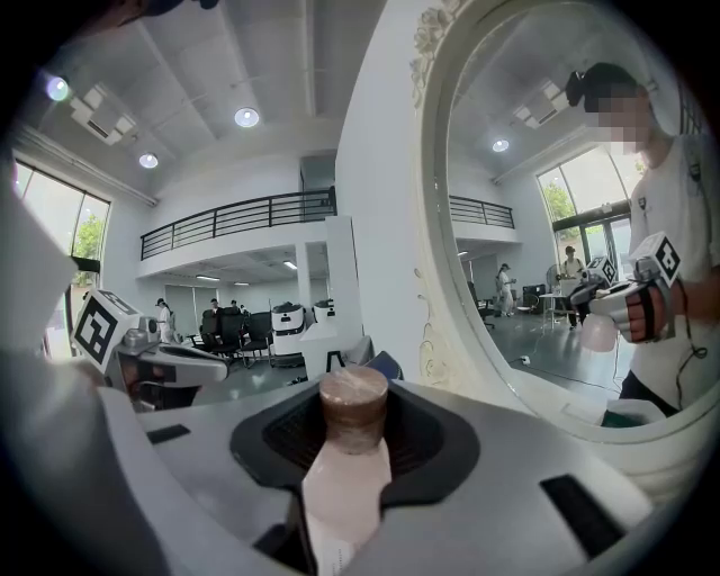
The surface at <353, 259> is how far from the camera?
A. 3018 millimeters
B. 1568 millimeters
B. 1568 millimeters
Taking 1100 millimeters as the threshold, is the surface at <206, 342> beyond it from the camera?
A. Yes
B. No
A. Yes
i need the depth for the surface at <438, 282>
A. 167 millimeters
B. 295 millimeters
B. 295 millimeters
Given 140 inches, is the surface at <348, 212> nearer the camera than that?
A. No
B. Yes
B. Yes
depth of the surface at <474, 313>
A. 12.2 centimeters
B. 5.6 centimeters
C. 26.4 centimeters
C. 26.4 centimeters
